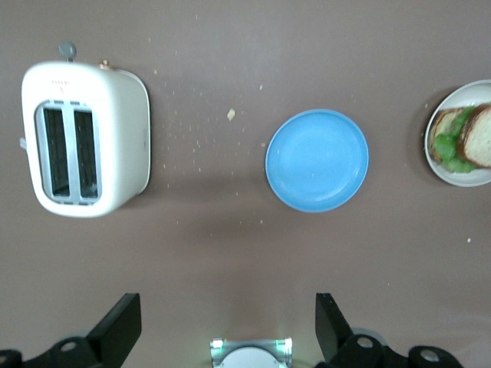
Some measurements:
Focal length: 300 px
Q: To aim straight at the white toaster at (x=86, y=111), how far up or down in the tool frame should the gripper travel? Reply in plain English.
A: Go 14.7 centimeters up.
Q: What's the along-axis gap between the gripper tips and the white toaster? Reply in plain English.
A: 26.7 centimeters forward.
Q: What's the lateral misalignment of the white toaster relative to the jaws? Reply in plain English.
A: 21.9 centimeters to the left, roughly.
